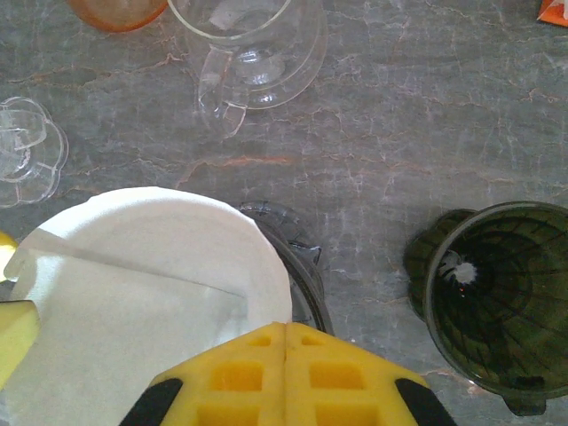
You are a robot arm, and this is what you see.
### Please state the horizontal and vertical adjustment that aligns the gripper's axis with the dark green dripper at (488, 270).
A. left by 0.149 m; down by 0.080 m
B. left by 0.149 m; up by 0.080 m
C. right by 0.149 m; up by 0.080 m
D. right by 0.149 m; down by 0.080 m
D. right by 0.149 m; down by 0.080 m

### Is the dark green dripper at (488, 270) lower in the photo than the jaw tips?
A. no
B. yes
A. no

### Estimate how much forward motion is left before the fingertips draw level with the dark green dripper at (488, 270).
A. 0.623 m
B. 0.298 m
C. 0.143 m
C. 0.143 m

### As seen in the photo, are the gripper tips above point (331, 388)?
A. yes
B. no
A. yes

